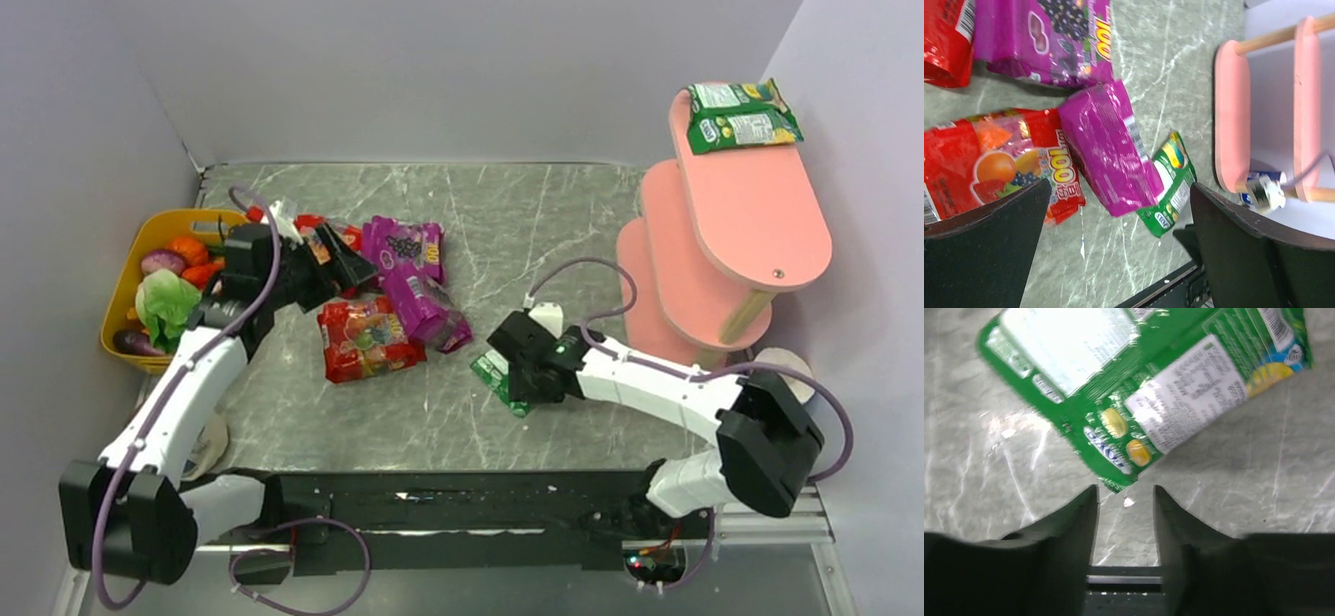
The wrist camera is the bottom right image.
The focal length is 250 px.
| gripper advance to level with the green candy bag @ column 1142, row 391 | 41 millimetres. |
| the green candy bag @ column 1142, row 391 lateral position vs fingertips | Right 10 millimetres. |
